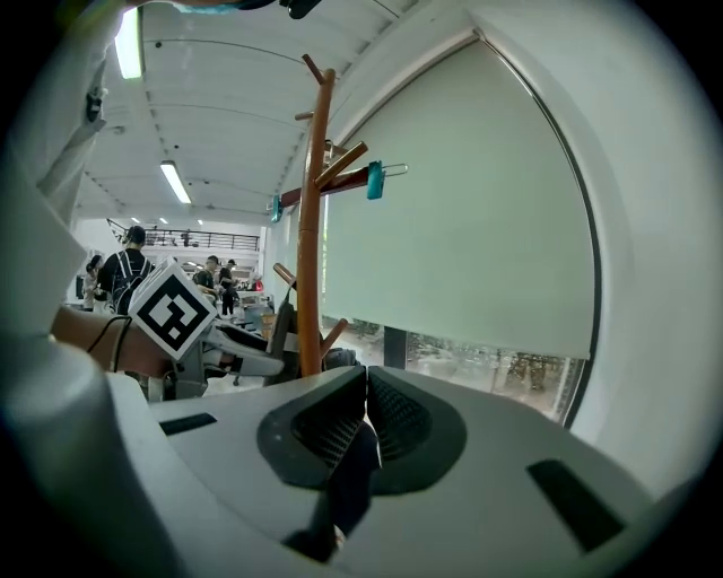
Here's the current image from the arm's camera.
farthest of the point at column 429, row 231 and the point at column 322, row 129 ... The point at column 429, row 231.
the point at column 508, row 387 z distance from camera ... 69 centimeters.
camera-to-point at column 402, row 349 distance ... 102 centimeters.
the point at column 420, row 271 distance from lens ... 78 centimeters.
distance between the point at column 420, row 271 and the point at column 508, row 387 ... 83 centimeters.
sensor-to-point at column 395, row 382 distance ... 8 centimeters.
